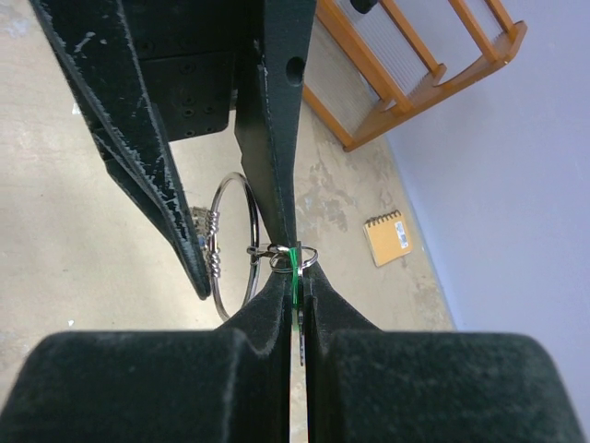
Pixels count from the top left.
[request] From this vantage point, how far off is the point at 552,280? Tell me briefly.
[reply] About 606 mm.
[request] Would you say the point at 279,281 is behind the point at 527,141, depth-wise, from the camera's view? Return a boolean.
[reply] false
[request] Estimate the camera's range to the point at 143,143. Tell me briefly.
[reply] Estimated at 115 mm.
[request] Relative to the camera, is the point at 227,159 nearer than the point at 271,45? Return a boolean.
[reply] false
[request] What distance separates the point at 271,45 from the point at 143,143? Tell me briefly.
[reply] ~52 mm
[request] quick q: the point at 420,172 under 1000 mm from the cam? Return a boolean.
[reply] true
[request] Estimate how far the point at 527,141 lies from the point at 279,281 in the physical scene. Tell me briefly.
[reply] It's about 617 mm.
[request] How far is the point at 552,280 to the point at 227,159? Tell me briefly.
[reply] Approximately 572 mm.
